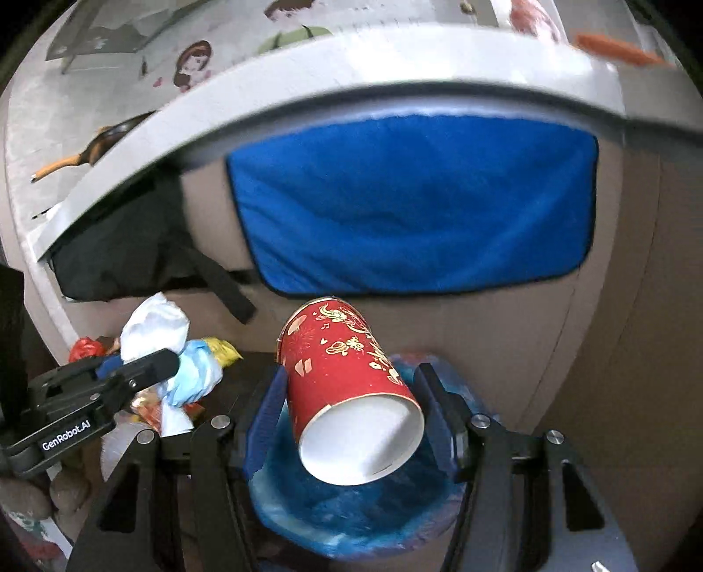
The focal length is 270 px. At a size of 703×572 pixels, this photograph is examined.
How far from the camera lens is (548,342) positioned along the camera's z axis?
27.7cm

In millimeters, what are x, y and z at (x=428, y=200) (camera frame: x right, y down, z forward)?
(64, -81, 208)

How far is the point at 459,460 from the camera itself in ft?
0.206

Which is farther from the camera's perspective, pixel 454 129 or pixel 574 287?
pixel 574 287

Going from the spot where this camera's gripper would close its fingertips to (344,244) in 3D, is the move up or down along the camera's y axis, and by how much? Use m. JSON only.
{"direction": "up", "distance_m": 0.085}

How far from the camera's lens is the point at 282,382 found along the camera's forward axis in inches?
3.88

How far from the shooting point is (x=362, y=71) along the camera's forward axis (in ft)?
0.495

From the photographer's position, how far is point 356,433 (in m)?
0.088

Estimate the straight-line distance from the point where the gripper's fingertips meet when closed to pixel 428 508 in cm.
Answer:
13.4

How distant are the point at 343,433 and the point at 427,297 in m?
0.210

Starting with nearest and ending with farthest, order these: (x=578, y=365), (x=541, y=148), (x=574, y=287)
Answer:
(x=541, y=148), (x=574, y=287), (x=578, y=365)

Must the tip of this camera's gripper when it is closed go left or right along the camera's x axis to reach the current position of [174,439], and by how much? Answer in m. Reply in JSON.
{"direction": "left", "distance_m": 0.057}

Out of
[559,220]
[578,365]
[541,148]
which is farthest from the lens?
[578,365]

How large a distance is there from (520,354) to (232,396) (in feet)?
1.201

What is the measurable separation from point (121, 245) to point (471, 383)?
0.556 metres

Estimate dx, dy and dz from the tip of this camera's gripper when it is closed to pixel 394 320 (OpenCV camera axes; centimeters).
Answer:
(4.7, -1.3, 16.7)

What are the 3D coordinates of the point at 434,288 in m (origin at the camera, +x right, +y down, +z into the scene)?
(0.081, -0.009, 0.254)

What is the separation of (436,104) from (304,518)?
1.148ft

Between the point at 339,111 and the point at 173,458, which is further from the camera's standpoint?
the point at 339,111

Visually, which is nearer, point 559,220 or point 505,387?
point 559,220

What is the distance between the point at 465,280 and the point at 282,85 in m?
0.240

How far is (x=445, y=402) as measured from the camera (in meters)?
0.082

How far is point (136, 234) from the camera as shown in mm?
287

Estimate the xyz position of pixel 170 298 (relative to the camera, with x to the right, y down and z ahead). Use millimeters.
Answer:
(-279, 0, 354)

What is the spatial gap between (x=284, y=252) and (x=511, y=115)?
0.816ft

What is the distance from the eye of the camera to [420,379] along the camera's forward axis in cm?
9.9

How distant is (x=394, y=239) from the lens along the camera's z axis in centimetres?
23.4
